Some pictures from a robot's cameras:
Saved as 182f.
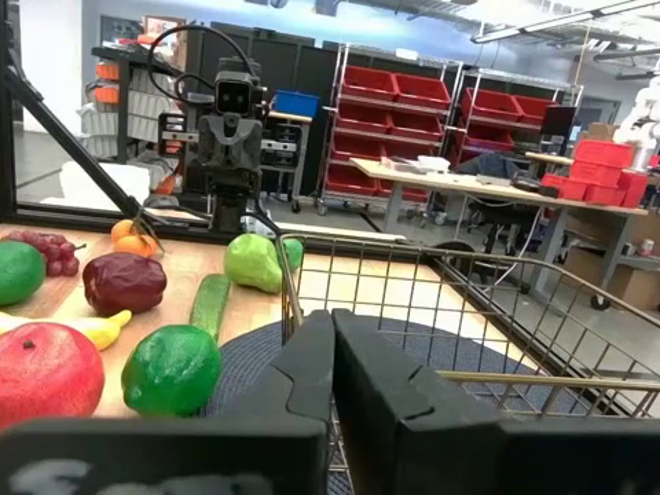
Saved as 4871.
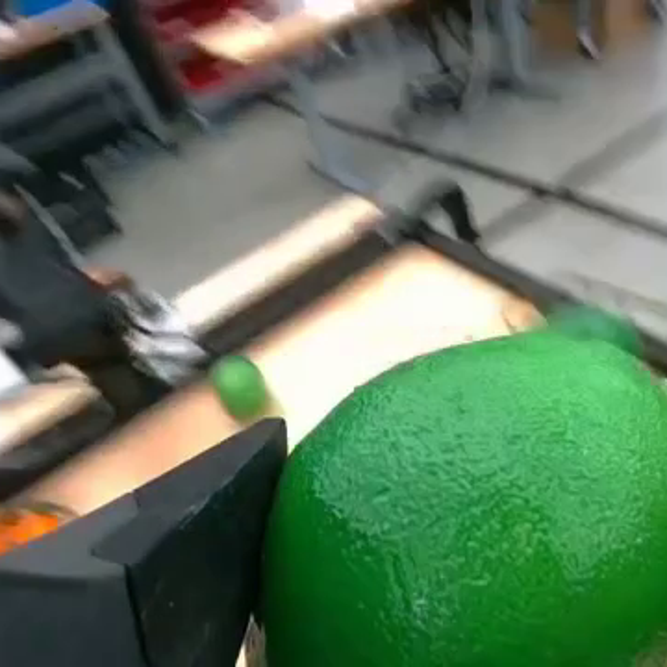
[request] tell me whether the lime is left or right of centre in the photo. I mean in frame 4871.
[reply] right
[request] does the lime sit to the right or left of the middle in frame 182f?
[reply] left
